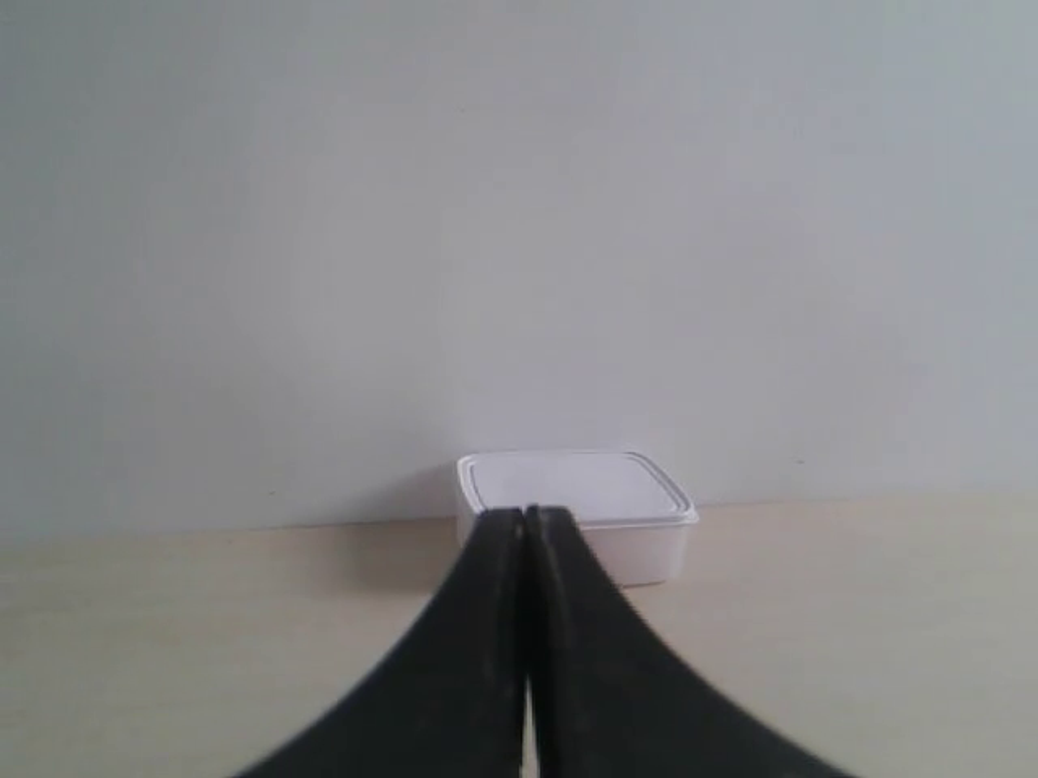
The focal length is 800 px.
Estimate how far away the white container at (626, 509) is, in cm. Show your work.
True size ≈ 19.6 cm
Edges: (456, 466), (686, 535)
Apparent size = √((686 − 456)² + (535 − 466)²) = 240 px
Depth = focal length × true size / apparent size = 800 × 19.6 / 240 = 65.3 cm
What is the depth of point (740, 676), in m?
0.544
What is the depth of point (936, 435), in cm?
82.2
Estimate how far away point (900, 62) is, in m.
0.658
